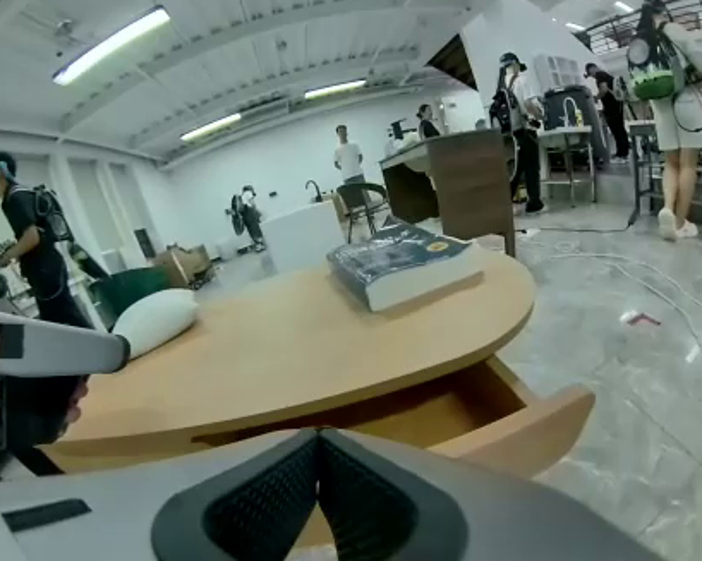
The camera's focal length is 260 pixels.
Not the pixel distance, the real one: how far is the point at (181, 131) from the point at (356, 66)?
3.24 m
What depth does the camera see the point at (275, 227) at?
2.34 m
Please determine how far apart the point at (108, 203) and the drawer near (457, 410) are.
4.84 m
